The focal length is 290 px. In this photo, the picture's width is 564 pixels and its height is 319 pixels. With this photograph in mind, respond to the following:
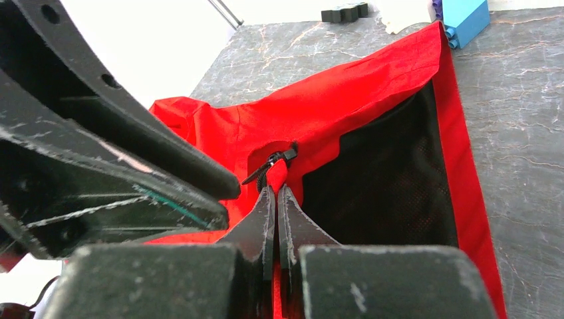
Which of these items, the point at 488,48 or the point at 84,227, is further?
the point at 488,48

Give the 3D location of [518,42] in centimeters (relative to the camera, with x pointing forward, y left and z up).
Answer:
(27.6, -23.1, 11.4)

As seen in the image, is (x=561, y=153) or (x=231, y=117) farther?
(x=231, y=117)

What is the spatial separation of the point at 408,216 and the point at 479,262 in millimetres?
63

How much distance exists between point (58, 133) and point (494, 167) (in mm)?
294

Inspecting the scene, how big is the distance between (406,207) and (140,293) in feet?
0.890

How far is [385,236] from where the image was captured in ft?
0.868

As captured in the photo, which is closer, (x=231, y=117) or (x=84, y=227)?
(x=84, y=227)

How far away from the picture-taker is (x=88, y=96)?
0.127 metres

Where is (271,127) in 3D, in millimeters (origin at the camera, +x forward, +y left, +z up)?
(429, 14, 49)

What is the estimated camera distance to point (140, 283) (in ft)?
0.104

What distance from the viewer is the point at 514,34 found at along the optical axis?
28.3cm

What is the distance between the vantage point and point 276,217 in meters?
0.104

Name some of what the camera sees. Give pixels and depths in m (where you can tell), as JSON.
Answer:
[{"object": "slider", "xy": [273, 163]}, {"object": "blue block", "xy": [465, 20], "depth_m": 0.290}]

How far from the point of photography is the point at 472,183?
0.792 feet

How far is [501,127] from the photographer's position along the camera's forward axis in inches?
9.84

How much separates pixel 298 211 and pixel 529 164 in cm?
22.4

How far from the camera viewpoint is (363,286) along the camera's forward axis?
3.1 cm
